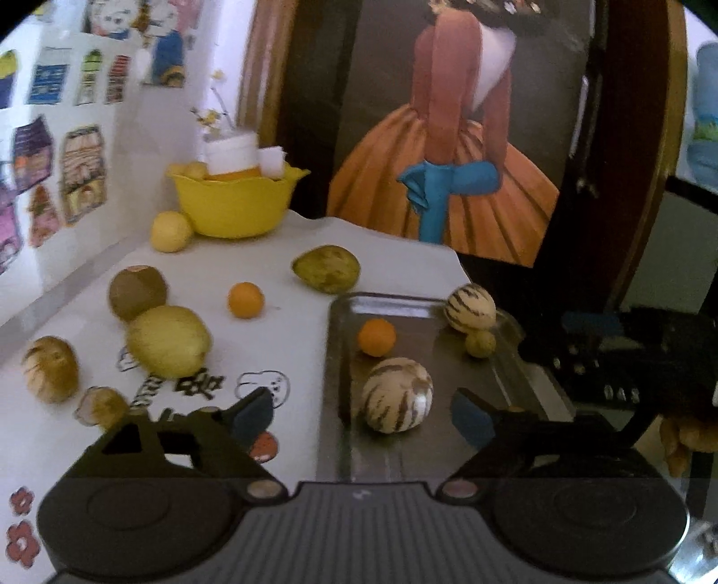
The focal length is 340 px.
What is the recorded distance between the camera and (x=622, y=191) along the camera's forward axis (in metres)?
0.609

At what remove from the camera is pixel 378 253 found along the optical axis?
19.74 inches

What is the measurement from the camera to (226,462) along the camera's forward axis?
7.0 cm

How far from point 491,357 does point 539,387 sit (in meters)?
0.058

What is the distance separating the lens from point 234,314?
0.297 m

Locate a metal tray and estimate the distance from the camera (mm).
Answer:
(404,309), 357 mm

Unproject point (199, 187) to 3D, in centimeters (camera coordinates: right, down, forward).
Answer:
(-21.0, -16.1, 37.4)

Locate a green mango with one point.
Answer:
(326, 268)

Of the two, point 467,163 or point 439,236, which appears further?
point 439,236

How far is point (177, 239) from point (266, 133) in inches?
10.34

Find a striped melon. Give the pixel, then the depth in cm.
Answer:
(397, 394), 20.2 cm

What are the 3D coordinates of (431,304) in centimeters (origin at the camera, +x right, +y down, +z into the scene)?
(7.7, -0.8, 36.2)

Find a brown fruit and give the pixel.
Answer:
(137, 292)

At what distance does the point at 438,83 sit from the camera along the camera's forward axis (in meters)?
0.628

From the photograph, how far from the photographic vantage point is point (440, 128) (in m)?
0.688

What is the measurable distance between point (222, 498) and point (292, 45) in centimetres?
66.2

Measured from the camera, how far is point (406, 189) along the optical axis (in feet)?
2.531

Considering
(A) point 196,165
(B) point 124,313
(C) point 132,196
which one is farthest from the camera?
(A) point 196,165

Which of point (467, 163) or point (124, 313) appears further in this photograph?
point (467, 163)

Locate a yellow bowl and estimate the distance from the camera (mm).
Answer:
[234, 202], 395 mm

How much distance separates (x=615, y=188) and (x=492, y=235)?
14.92 inches

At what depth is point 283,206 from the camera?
1.526 feet

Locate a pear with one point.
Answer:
(168, 341)
